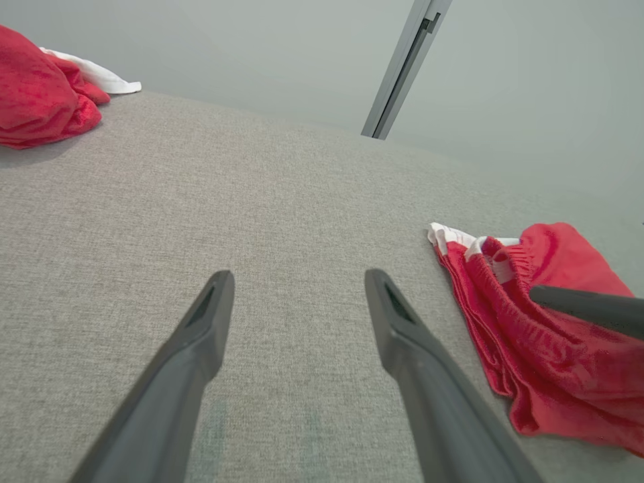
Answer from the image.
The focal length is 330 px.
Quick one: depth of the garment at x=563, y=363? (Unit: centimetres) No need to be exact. 19 centimetres or so.
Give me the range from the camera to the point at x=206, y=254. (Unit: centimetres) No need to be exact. I'd say 21 centimetres.
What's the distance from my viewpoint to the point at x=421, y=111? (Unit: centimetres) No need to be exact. 74 centimetres.
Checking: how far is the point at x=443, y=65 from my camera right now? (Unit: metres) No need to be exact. I'd estimate 0.67 metres.
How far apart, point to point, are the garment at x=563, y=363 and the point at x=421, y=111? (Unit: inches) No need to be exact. It comes to 26 inches.
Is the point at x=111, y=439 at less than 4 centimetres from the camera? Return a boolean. false
